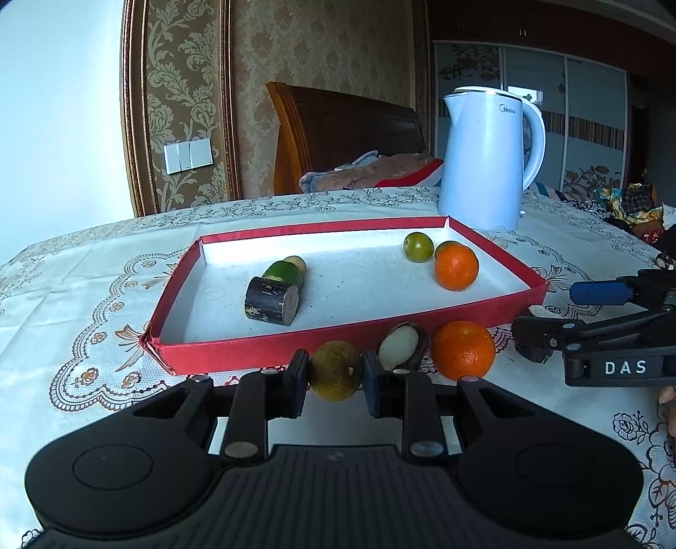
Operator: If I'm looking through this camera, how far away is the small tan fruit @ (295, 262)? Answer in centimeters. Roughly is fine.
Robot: Approximately 29 cm.
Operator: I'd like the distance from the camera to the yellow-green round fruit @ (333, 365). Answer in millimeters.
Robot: 135 mm from the camera.
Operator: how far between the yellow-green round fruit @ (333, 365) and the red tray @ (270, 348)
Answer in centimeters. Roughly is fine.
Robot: It's about 7 cm.
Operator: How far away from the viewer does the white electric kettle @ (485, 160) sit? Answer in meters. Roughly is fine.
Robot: Around 0.43 m.
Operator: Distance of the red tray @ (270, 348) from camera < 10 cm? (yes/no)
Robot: No.
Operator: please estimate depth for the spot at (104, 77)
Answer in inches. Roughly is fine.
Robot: Around 22 in.
